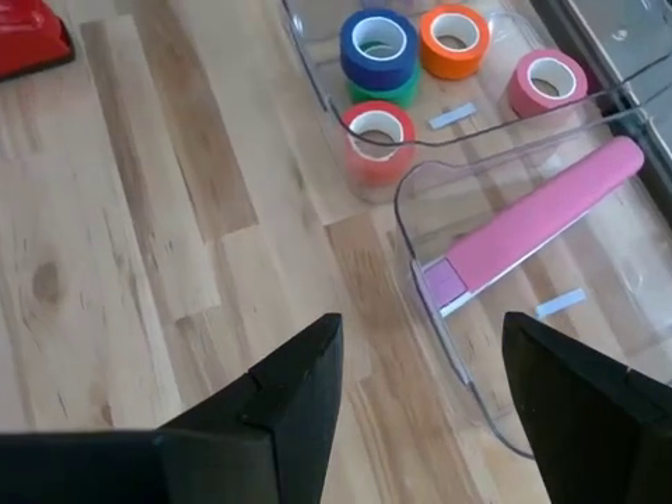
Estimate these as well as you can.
What tool-frame translation puts the tip on the blue roll seen at x=380, y=37? Answer in a sentence.
In the end effector's own frame, reaching the blue roll seen at x=380, y=37 takes a move of 1.4 cm to the left, 8.9 cm up and 30.3 cm forward.
Please give the three-axis offset from the jaws to the red stapler seen at x=0, y=39. Answer in a sentence.
In gripper coordinates, the offset from the fingertips to the red stapler seen at x=0, y=39 is 29.9 cm to the left, 8.6 cm up and 27.7 cm forward.
